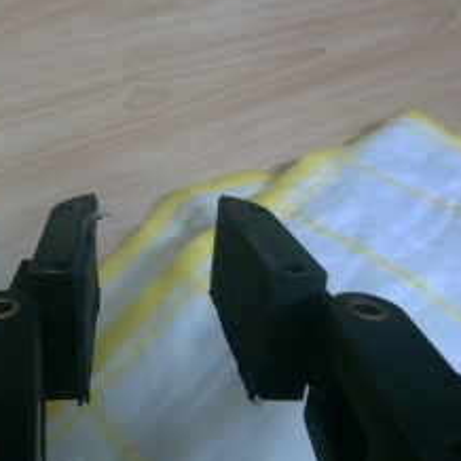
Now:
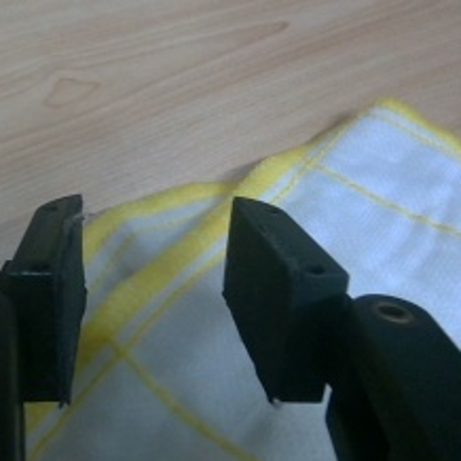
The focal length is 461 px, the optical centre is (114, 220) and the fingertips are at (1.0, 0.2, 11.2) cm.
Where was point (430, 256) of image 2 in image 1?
[447, 228]
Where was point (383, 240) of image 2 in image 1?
[407, 215]
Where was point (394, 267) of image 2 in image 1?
[416, 235]
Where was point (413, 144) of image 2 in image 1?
[434, 146]
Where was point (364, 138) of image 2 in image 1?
[392, 140]
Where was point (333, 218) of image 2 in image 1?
[365, 198]
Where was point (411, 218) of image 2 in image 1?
[431, 202]
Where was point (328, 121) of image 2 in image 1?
[362, 128]
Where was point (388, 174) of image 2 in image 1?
[412, 168]
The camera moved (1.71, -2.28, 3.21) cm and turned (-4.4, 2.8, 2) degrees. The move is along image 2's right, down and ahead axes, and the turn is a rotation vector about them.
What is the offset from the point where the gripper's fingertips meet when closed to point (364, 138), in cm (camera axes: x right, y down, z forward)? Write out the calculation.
Same point in image 1: (392, 140)
Lens distortion: small
Corrected for the turn = (392, 140) rotated by (4.4, -2.8, -2) degrees = (363, 96)
Shift in y = 96 - 138 = -42 px
Pixels from centre = 96 - 220 = -124 px
Depth = (focal length × move down - pixels from centre × move ahead) / shift = (461 × (-2.28) - (-124) × 3.21) / (-42) = (-1051.08 - (-398.04)) / (-42) = -653.04 / (-42) = 15.5 cm
Right of the camera = (x - centre x) × depth / focal length = (364 - 114) × 15.5 / 461 = 8.4 cm
Down from the camera = (y - centre y) × depth / focal length = (138 - 220) × 15.5 / 461 = -2.8 cm
From the fingertips = (right, down, depth) - fingertips = (8.4, -2.8, 15.5) - (1.0, 0.2, 11.2) = (7.4, -3.0, 4.3) cm
Between the fingers? no
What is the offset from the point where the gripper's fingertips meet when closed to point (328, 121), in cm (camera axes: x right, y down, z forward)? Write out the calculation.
Same point in image 1: (362, 128)
Lens distortion: small
Corrected for the turn = (362, 128) rotated by (4.4, -2.8, -2) degrees = (334, 85)
Shift in y = 85 - 121 = -36 px
Pixels from centre = 85 - 220 = -135 px
Depth = (focal length × move down - pixels from centre × move ahead) / shift = (461 × (-2.28) - (-135) × 3.21) / (-36) = (-1051.08 - (-433.35)) / (-36) = -617.73 / (-36) = 17.2 cm
Right of the camera = (x - centre x) × depth / focal length = (328 - 114) × 17.2 / 461 = 8.0 cm
Down from the camera = (y - centre y) × depth / focal length = (121 - 220) × 17.2 / 461 = -3.7 cm
From the fingertips = (right, down, depth) - fingertips = (8.0, -3.7, 17.2) - (1.0, 0.2, 11.2) = (7.0, -3.9, 6.0) cm
Between the fingers? no
